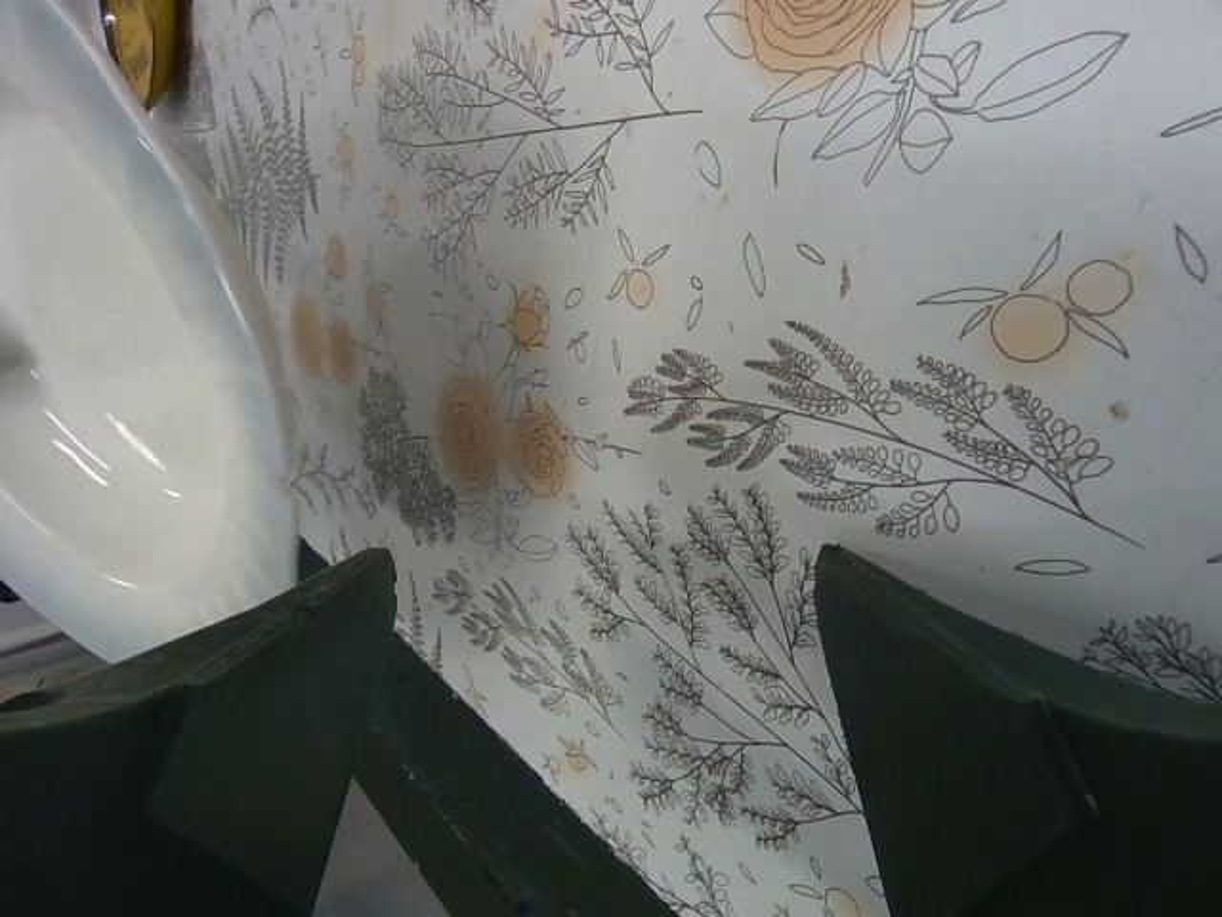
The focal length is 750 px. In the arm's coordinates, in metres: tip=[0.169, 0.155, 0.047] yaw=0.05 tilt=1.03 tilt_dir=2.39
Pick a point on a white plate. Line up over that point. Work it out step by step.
White plate: at (149, 526)
Where the gripper would land: (725, 528)
Error right in the picture ≈ -0.154 m
Error up in the picture ≈ -0.017 m
Picture right, in the arm's axes = (cos(yaw), sin(yaw)) = (cos(0.05), sin(0.05)) = (0.999, 0.050)
Picture up, in the arm's axes = (-sin(yaw), cos(yaw)) = (-0.050, 0.999)
Move = error right · picture right + error up · picture up = -0.154 · (0.999, 0.050) + (-0.017) · (-0.050, 0.999) = (-0.153, -0.025) m
Goal = tip + move = (0.169, 0.155) + (-0.153, -0.025) = (0.016, 0.130) m
Length of the move = √((-0.153)² + (-0.025)²) = 0.155 m
Lined up before the move (within 0.02 m)? 0.155 ≥ 0.02, so no
